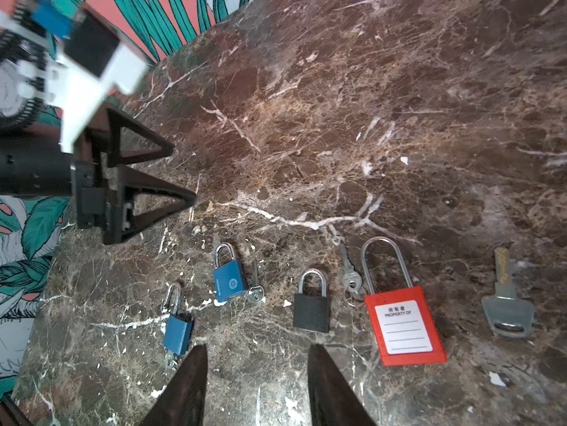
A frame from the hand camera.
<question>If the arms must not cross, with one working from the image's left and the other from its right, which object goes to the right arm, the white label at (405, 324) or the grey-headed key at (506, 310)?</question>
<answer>the grey-headed key</answer>
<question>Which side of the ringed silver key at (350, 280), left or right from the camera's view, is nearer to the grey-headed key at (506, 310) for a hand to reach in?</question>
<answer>right</answer>
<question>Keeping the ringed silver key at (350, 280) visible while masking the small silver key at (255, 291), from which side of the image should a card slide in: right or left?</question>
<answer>left</answer>
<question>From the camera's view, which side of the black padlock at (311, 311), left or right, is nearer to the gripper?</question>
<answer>left</answer>
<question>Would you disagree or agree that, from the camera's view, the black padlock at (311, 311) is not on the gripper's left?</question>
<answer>agree</answer>
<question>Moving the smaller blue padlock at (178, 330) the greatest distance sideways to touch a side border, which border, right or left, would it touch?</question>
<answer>right</answer>
